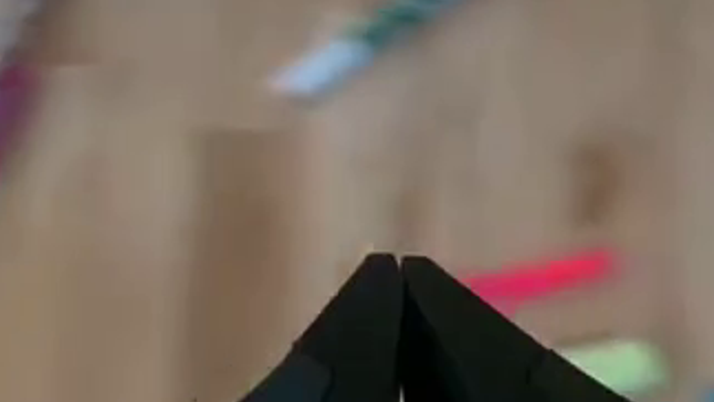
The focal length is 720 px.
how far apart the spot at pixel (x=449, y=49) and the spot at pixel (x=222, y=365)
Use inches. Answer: 5.5
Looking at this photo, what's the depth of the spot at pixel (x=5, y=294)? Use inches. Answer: 9.5
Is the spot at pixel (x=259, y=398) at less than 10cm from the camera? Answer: Yes
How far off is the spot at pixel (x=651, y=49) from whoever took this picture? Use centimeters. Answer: 27.1
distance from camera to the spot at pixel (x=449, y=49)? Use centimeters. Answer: 26.3
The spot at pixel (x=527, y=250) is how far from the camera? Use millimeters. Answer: 262
